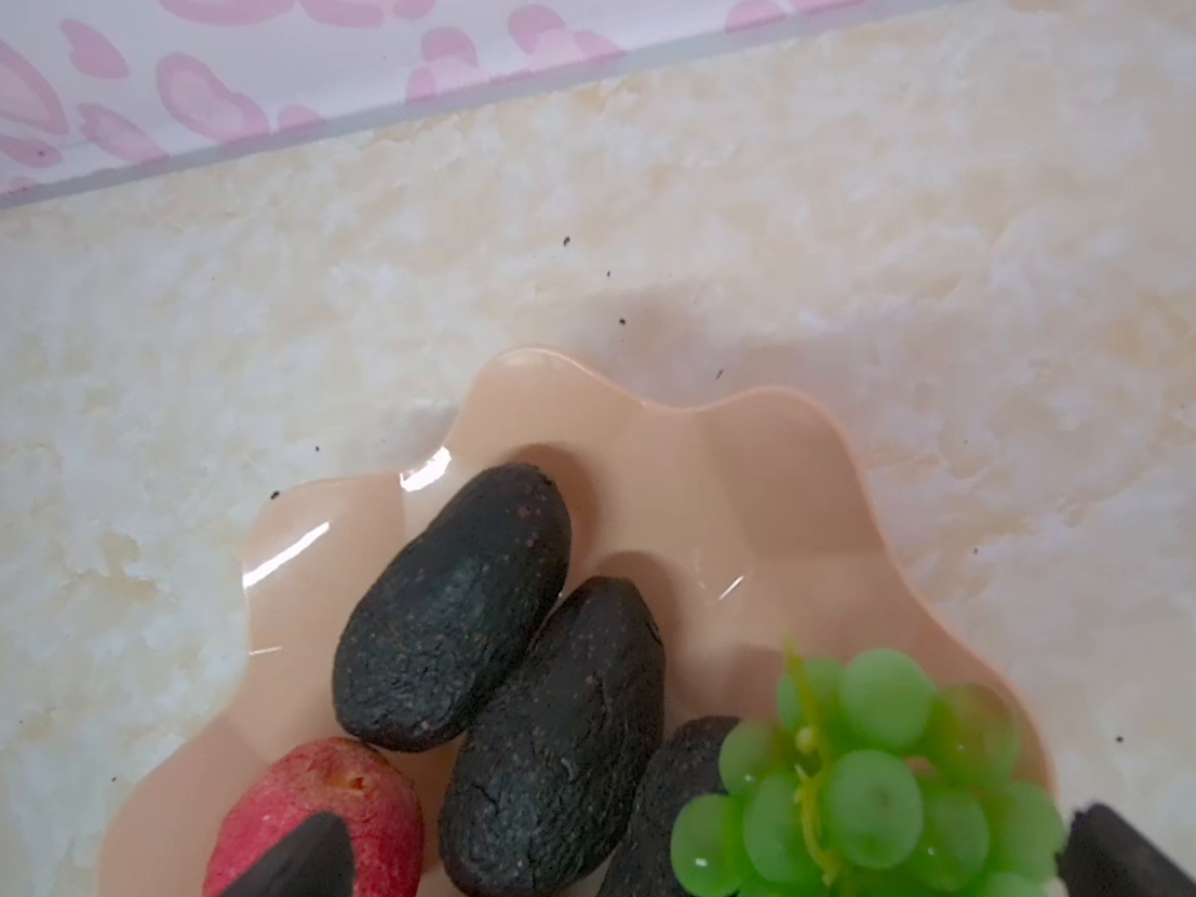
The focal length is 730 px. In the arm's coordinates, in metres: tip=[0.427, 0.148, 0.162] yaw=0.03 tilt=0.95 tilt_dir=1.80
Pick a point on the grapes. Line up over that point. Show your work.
Grapes: pixel (873, 808)
Where the gripper would land: (766, 838)
Gap right in the image ≈ 0.021 m
Gap up in the image ≈ 0.004 m
Image right, in the arm's axes = (cos(yaw), sin(yaw)) = (cos(0.03), sin(0.03)) = (1.000, 0.030)
Image up, in the arm's axes = (-sin(yaw), cos(yaw)) = (-0.030, 1.000)
Move = gap right · image right + gap up · image up = 0.021 · (1.000, 0.030) + 0.004 · (-0.030, 1.000) = (0.021, 0.005) m
New position = tip + move = (0.427, 0.148) + (0.021, 0.005) = (0.448, 0.153) m
Distance to move = √(0.021² + 0.005²) = 0.022 m
Lined up already (within 0.02 m)? 0.022 ≥ 0.02, so no
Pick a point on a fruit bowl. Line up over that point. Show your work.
Fruit bowl: pixel (713, 459)
Where the gripper would land: (766, 838)
Gap right in the image ≈ -0.021 m
Gap up in the image ≈ 0.098 m
Image right, in the arm's axes = (cos(yaw), sin(yaw)) = (cos(0.03), sin(0.03)) = (1.000, 0.030)
Image up, in the arm's axes = (-sin(yaw), cos(yaw)) = (-0.030, 1.000)
Move = gap right · image right + gap up · image up = -0.021 · (1.000, 0.030) + 0.098 · (-0.030, 1.000) = (-0.024, 0.097) m
New position = tip + move = (0.427, 0.148) + (-0.024, 0.097) = (0.403, 0.245) m
Distance to move = √((-0.024)² + 0.097²) = 0.100 m
Lined up already (within 0.02 m)? 0.100 ≥ 0.02, so no
